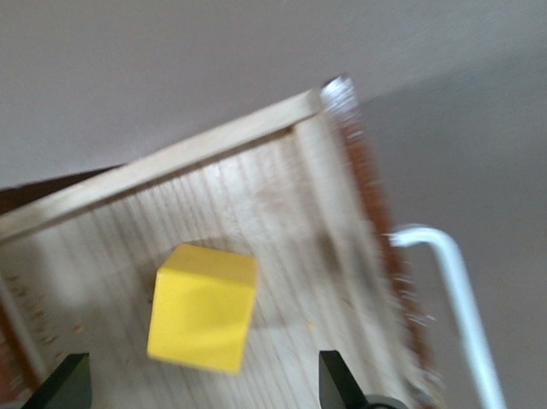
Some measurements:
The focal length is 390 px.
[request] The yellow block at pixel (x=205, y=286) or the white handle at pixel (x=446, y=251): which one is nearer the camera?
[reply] The yellow block is closer to the camera.
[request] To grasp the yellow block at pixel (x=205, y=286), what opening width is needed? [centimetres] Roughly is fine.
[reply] Roughly 5 centimetres.
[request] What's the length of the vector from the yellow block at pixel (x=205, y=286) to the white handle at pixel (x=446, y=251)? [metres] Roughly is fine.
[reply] Approximately 0.23 metres.
